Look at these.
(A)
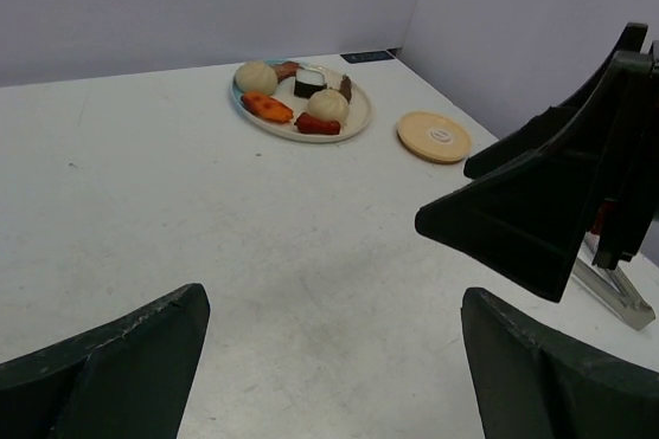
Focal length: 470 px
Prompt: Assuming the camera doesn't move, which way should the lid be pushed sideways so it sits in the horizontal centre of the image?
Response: left

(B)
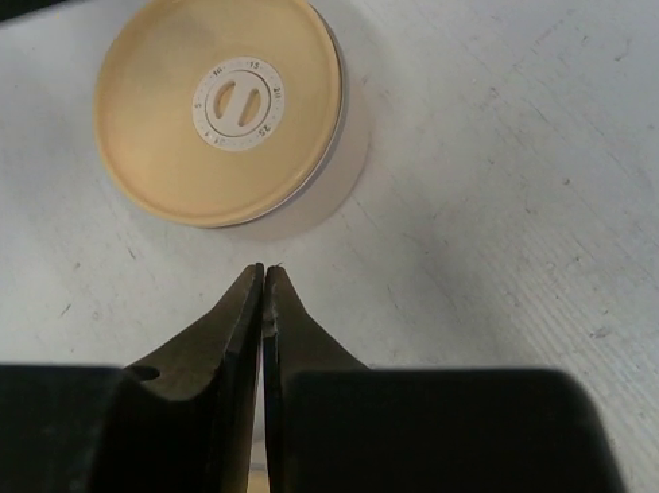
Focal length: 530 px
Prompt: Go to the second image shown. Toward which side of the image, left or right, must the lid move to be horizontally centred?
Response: right

